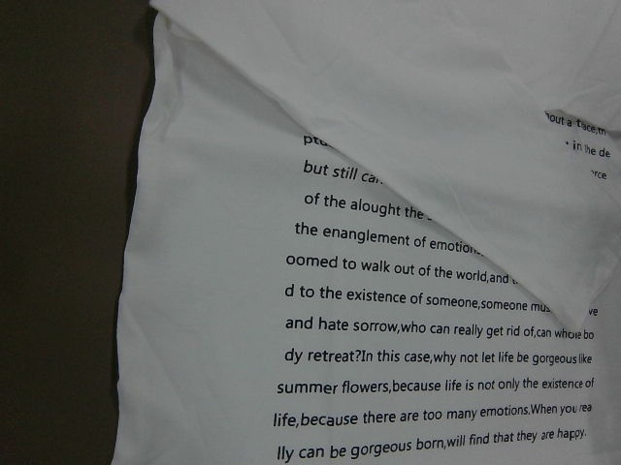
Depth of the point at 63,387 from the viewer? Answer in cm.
Around 26.8 centimeters.
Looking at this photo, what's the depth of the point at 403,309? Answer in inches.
Around 13.9 inches.
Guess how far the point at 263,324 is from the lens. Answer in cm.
Around 31.1 centimeters.
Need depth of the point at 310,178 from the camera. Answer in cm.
Around 32.6 centimeters.
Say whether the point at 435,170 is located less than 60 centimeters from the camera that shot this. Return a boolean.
True
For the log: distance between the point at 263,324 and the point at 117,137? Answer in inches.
Around 6.1 inches.
